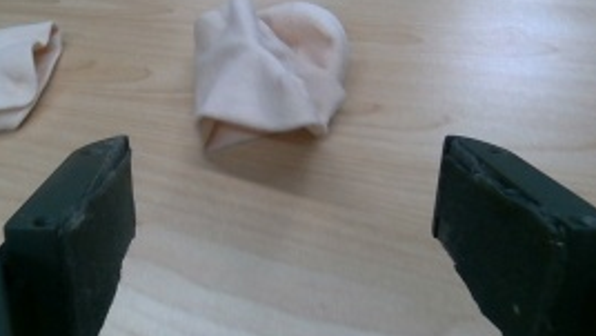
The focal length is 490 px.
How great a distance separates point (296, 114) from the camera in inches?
8.62

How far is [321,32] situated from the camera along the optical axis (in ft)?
0.855

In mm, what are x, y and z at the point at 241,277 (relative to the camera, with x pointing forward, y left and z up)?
(194, 23, -43)

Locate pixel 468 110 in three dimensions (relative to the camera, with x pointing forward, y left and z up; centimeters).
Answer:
(24.1, -8.1, 2.8)

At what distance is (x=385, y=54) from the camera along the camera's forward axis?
27.1cm

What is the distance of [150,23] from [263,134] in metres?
0.133

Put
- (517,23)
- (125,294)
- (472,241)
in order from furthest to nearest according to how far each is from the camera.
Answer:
(517,23)
(125,294)
(472,241)

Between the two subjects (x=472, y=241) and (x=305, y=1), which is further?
(x=305, y=1)

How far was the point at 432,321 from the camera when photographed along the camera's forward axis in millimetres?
180

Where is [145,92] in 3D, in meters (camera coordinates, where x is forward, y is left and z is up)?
(0.267, 0.087, 0.043)

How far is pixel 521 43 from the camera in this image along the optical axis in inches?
10.58

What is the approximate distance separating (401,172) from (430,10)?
0.126 meters

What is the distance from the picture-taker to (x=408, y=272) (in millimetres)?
192

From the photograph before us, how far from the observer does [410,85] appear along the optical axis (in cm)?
25.5

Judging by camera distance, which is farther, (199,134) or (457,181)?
(199,134)

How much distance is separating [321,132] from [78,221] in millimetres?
170

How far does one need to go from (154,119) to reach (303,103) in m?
0.086

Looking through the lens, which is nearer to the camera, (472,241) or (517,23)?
(472,241)

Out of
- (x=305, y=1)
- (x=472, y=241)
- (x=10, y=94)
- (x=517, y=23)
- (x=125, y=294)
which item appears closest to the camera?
(x=472, y=241)

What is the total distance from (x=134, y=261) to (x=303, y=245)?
71 millimetres

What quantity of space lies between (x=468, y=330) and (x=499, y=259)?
10.4 cm

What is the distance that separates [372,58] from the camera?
0.270 m

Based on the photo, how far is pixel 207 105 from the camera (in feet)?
0.729
